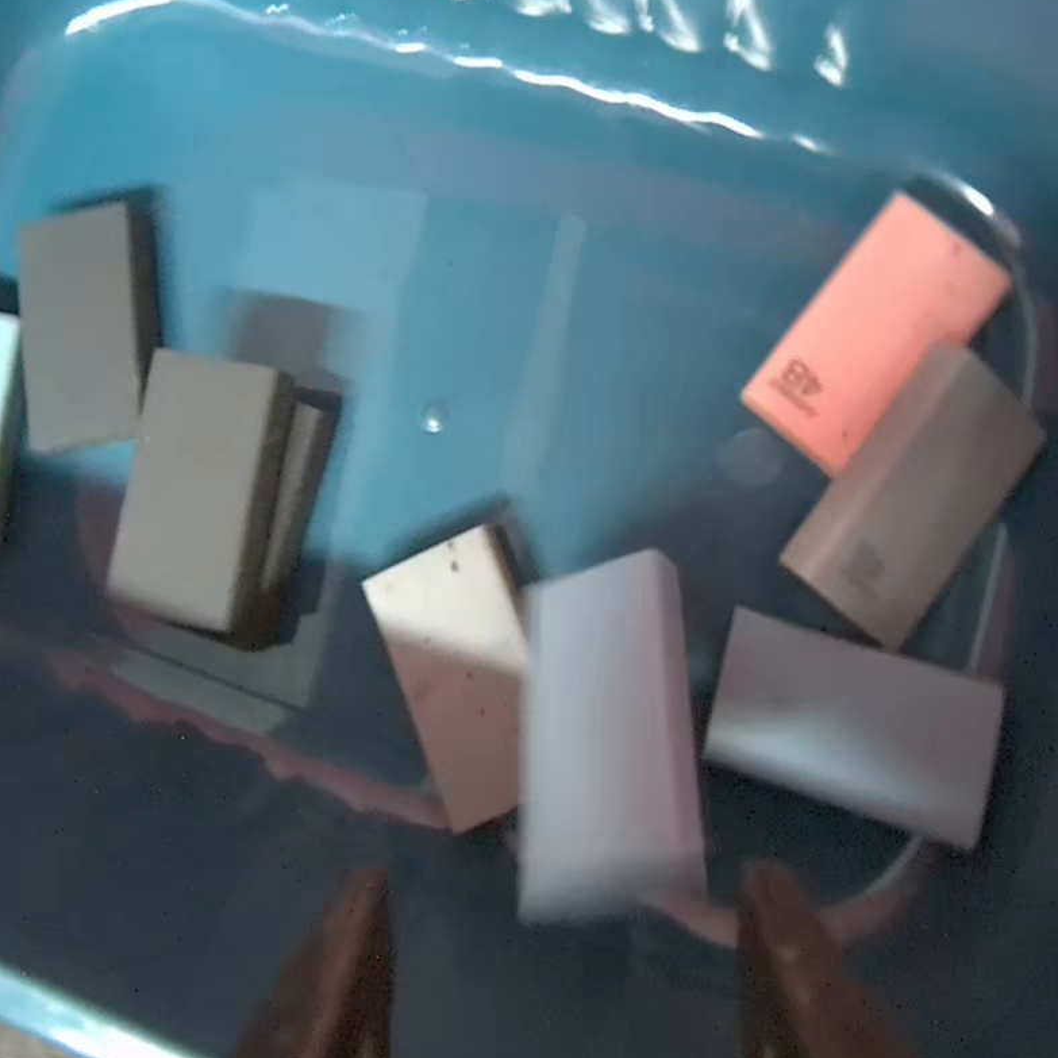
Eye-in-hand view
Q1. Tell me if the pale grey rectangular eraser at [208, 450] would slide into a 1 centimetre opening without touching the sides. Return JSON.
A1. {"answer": false}

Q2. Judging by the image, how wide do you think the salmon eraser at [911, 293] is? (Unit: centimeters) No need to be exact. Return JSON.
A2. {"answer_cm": 2}

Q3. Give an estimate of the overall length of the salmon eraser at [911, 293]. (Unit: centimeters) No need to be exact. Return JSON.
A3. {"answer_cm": 5}

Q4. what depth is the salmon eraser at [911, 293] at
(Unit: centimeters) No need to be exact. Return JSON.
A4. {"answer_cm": 16}

